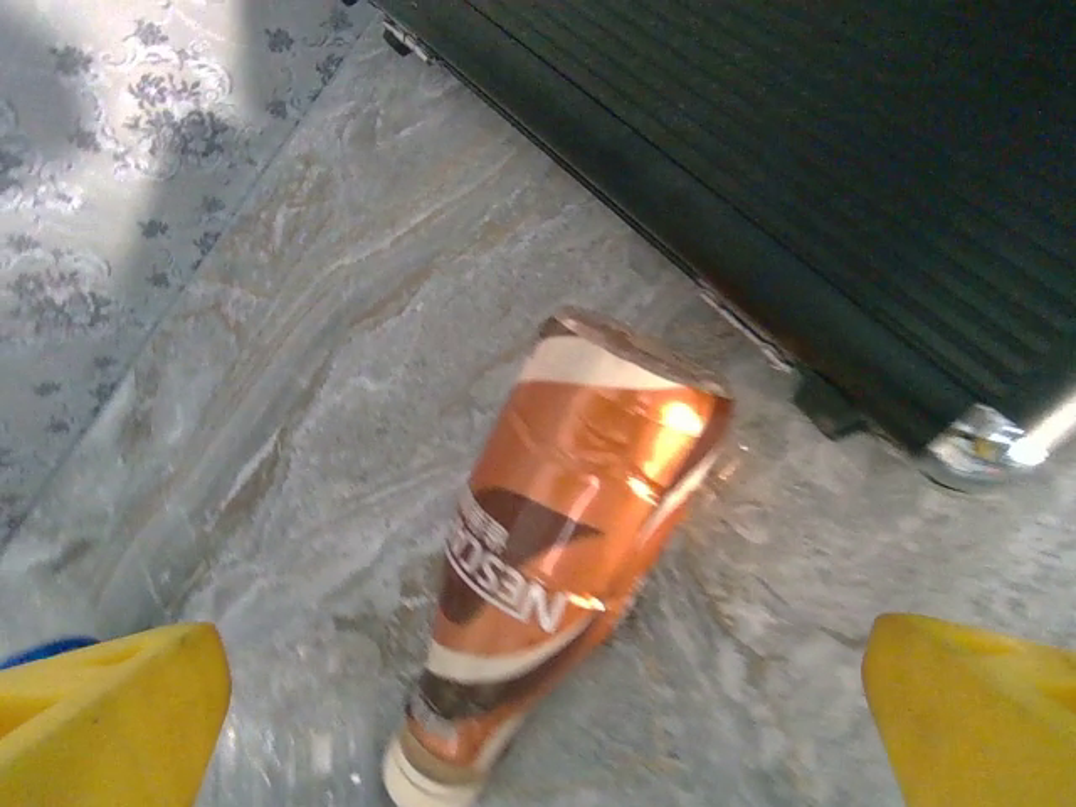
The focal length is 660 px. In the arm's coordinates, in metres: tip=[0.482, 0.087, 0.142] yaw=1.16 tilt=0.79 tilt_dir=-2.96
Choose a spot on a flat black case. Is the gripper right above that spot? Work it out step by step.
Flat black case: pixel (807, 202)
Spot straight below the gripper: (746, 586)
Gap right in the picture ≈ 0.034 m
Gap up in the picture ≈ 0.084 m
Picture right, in the arm's axes = (cos(yaw), sin(yaw)) = (cos(1.16), sin(1.16)) = (0.399, 0.917)
Picture up, in the arm's axes = (-sin(yaw), cos(yaw)) = (-0.917, 0.399)
Move = gap right × picture right + gap up × picture up = 0.034 × (0.399, 0.917) + 0.084 × (-0.917, 0.399) = (-0.063, 0.065) m
Goal = tip + move = (0.482, 0.087) + (-0.063, 0.065) = (0.419, 0.152) m
Length of the move = √((-0.063)² + 0.065²) = 0.091 m
Lined up (within 0.02 m)? 0.091 ≥ 0.02, so no
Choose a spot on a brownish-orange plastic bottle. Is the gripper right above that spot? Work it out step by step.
Brownish-orange plastic bottle: pixel (564, 538)
Spot straight below the gripper: (746, 586)
Gap right in the picture ≈ -0.030 m
Gap up in the picture ≈ 0.015 m
Picture right, in the arm's axes = (cos(yaw), sin(yaw)) = (cos(1.16), sin(1.16)) = (0.399, 0.917)
Picture up, in the arm's axes = (-sin(yaw), cos(yaw)) = (-0.917, 0.399)
Move = gap right × picture right + gap up × picture up = -0.030 × (0.399, 0.917) + 0.015 × (-0.917, 0.399) = (-0.026, -0.022) m
Goal = tip + move = (0.482, 0.087) + (-0.026, -0.022) = (0.456, 0.065) m
Length of the move = √((-0.026)² + (-0.022)²) = 0.034 m
Lined up (within 0.02 m)? 0.034 ≥ 0.02, so no
